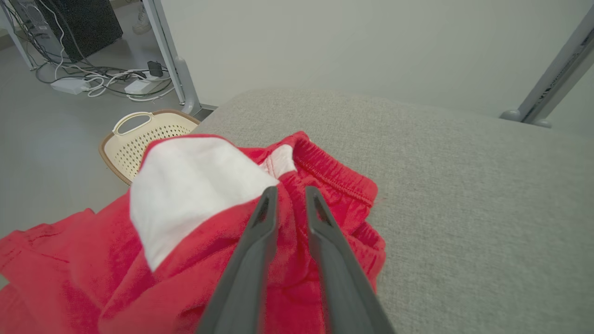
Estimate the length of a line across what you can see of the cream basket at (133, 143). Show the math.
Physical size ≈ 23.7 cm
Opposite edges: (108, 166), (173, 110)
Size in the image = √((173 - 108)² + (166 - 110)²) = 86 px
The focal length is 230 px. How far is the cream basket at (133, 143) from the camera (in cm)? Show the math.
Depth = focal length × physical size / size in the image = 230 × 23.7 / 86 = 63.4 cm
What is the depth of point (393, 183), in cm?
19.3
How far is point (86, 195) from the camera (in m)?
0.700
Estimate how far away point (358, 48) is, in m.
0.538
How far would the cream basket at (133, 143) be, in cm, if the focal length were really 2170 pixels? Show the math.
Depth = focal length × physical size / size in the image = 2170 × 23.7 / 86 = 598.0 cm
